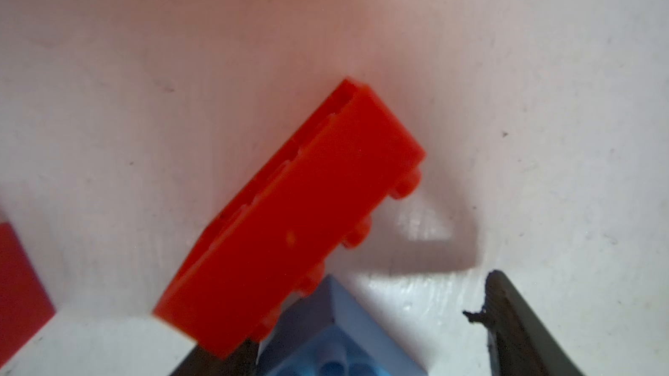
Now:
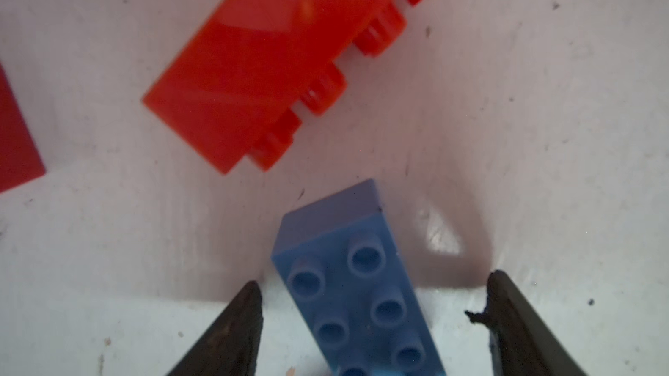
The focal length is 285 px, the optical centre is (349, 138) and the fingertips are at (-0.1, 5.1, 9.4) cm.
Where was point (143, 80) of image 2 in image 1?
[148, 225]
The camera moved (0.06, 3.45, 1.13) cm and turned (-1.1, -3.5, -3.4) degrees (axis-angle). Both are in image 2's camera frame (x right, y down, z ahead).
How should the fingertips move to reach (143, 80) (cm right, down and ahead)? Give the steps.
In image 1: (148, 225)
Lens distortion: small
With the camera's turn undone = (148, 225) rotated by (1.1, 3.5, 3.4) degrees = (170, 205)
Disparity in y = 205 - 80 = 125 px
Pixels from centre = 205 - 138 = 67 px
Depth = (focal length × move down - pixels from centre × move ahead) / disparity = (285 × 3.45 - 67 × 1.13) / 125 = (983.25 - 75.71) / 125 = 907.54 / 125 = 7.3 cm
Right of the camera = (x - centre x) × depth / focal length = (143 - 349) × 7.3 / 285 = -5.3 cm
Down from the camera = (y - centre y) × depth / focal length = (80 - 138) × 7.3 / 285 = -1.5 cm
From the fingertips = (right, down, depth) - fingertips = (-5.3, -1.5, 7.3) - (-0.1, 5.1, 9.4) = (-5.2, -6.6, -2.1) cm
Between the fingers? no
